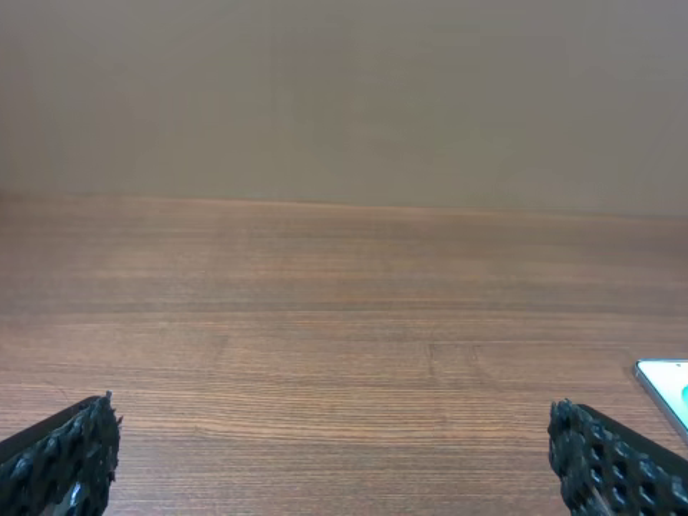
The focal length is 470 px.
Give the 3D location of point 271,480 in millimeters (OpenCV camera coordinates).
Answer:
(-43, 132, 273)

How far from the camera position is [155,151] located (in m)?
0.602

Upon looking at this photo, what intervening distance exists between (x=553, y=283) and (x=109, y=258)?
463 mm

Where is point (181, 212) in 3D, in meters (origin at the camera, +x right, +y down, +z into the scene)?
(-0.207, -0.057, 0.590)

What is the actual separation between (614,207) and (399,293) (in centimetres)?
38.7

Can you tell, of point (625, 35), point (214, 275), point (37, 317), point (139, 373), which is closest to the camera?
point (139, 373)

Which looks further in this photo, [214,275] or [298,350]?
[214,275]

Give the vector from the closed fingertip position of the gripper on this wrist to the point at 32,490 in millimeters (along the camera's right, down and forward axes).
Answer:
(-47, 2, -25)

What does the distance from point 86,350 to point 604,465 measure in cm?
37.5

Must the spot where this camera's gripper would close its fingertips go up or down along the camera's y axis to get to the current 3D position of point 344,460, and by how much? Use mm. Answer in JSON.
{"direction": "down", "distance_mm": 92}

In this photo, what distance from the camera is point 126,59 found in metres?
0.546

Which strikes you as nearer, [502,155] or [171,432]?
[171,432]

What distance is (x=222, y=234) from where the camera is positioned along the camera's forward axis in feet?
1.783

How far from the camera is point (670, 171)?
61.4 cm

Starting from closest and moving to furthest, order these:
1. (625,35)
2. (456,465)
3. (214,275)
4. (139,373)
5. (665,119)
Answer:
(456,465)
(139,373)
(214,275)
(625,35)
(665,119)

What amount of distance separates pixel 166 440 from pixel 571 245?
48.4cm

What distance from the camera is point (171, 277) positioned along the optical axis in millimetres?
459

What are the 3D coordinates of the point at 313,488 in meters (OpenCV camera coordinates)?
(-0.018, 0.135, 0.270)

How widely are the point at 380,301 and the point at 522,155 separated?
1.021 feet

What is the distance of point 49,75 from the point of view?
55.5 cm

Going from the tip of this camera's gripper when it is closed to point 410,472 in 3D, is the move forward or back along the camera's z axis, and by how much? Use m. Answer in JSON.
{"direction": "forward", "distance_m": 0.187}

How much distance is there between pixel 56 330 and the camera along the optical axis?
38.2 centimetres

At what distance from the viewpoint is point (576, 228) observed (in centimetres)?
59.7

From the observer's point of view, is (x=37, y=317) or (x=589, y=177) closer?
(x=37, y=317)

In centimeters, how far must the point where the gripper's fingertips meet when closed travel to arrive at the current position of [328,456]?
21.5

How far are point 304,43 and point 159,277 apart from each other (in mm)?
310

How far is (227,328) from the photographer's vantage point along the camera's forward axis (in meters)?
0.394
